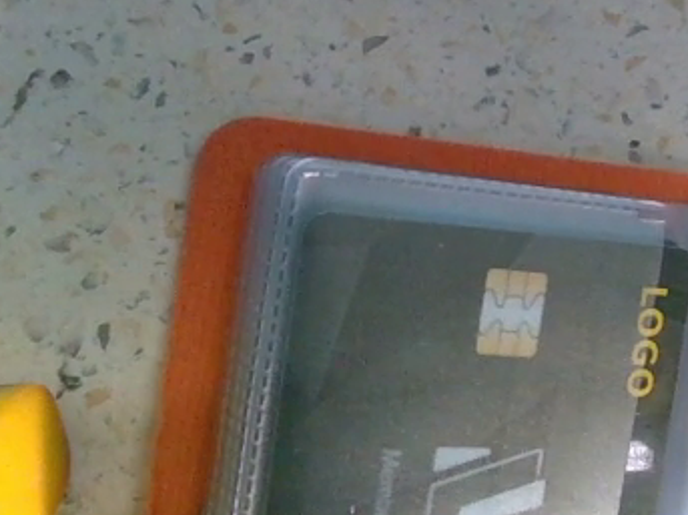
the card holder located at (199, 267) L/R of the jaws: left
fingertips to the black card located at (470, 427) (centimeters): 0.8
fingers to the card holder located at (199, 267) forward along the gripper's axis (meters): 0.012
